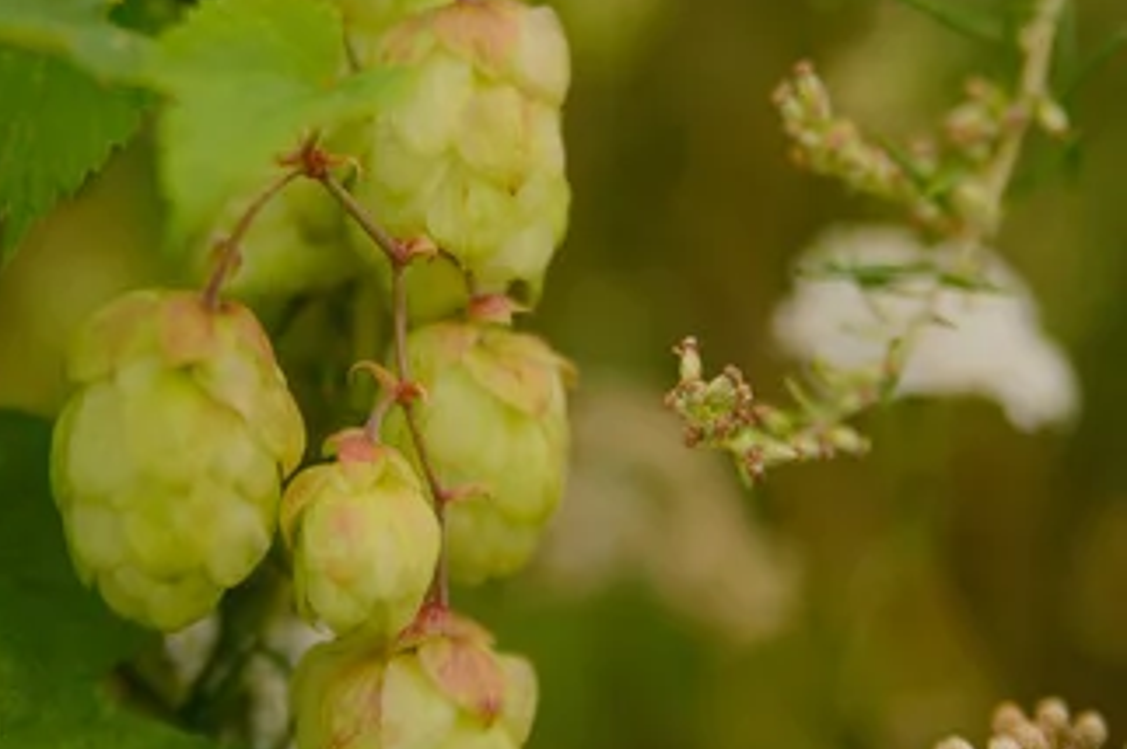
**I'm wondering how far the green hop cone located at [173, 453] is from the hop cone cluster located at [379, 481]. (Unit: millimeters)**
18 millimeters.

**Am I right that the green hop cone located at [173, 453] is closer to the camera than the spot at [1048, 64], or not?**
Yep.

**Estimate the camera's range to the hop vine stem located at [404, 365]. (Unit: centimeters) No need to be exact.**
30 centimeters.

